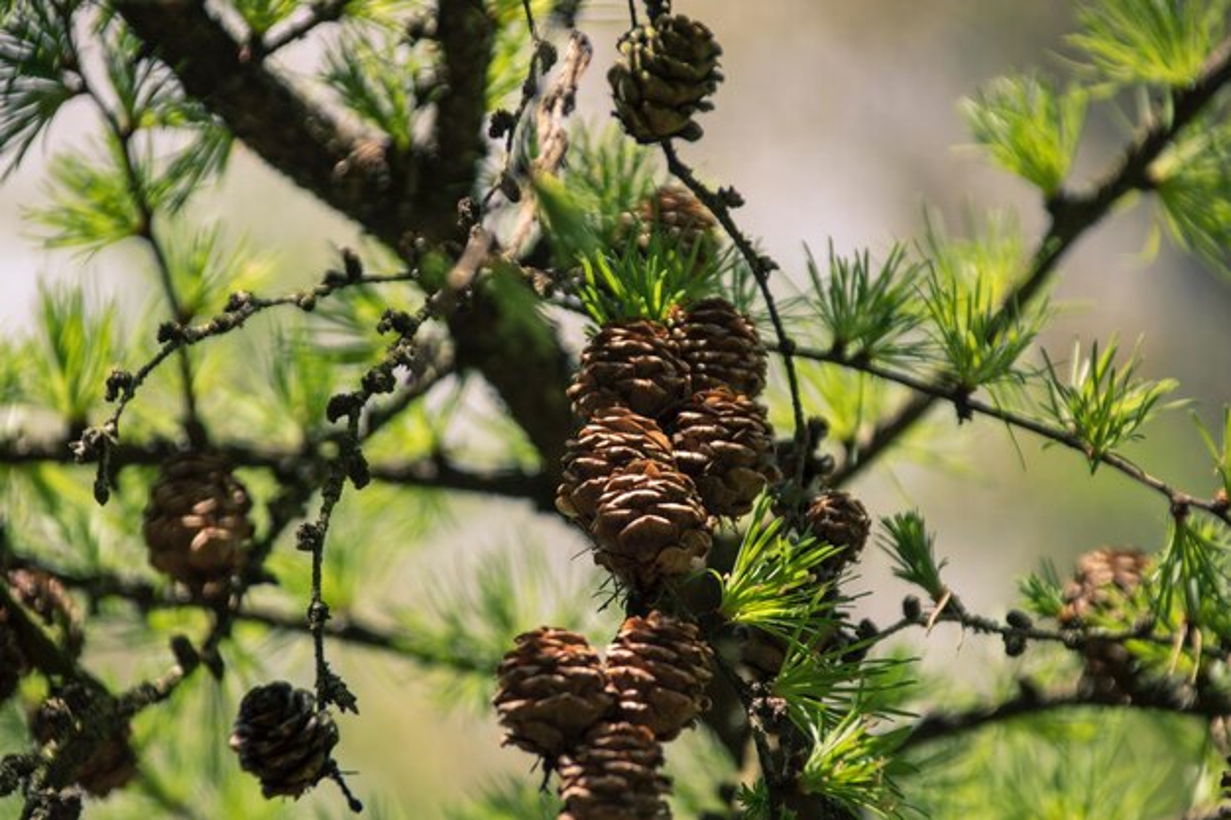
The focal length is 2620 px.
**Looking at the cluster of pine cones at (667,429), how wide is it? Reply in plain English.**
Width-wise, the cluster of pine cones at (667,429) comes in at 1.8 in.

**which is larger the dried cone at (1106,604) or the cluster of pine cones at (667,429)
Reply in plain English.**
Between the dried cone at (1106,604) and the cluster of pine cones at (667,429), the physically larger object is the cluster of pine cones.

**farther from camera: the cluster of pine cones at (667,429) or the dried cone at (1106,604)? Reply in plain English.**
Of the cluster of pine cones at (667,429) and the dried cone at (1106,604), the one with the larger depth is the dried cone.

